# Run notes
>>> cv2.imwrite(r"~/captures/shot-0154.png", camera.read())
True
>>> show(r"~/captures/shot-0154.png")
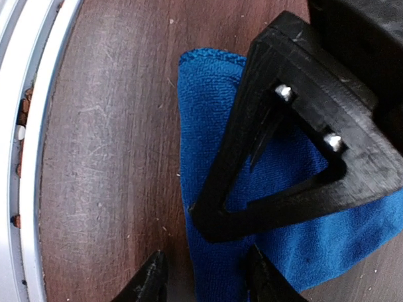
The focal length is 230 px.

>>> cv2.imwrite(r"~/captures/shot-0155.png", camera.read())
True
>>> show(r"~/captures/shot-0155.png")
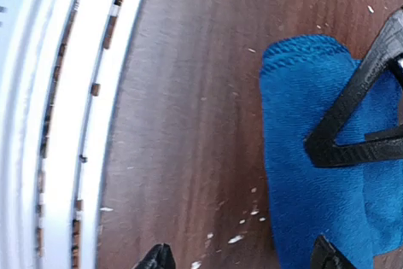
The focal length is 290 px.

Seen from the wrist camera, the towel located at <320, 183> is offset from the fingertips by 0.039 m right.
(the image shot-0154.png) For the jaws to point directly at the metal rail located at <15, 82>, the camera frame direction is up.
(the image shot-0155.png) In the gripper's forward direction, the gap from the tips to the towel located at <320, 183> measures 0.047 m.
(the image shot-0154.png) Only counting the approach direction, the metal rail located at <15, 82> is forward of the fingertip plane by 0.034 m.
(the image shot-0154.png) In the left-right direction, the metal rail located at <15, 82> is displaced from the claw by 0.107 m left.
